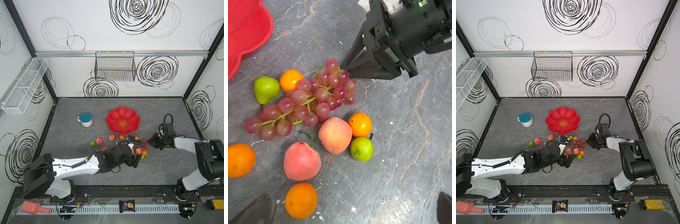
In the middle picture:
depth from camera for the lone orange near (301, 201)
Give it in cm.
approximately 17.3 cm
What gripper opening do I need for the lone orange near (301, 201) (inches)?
approximately 1.3 in
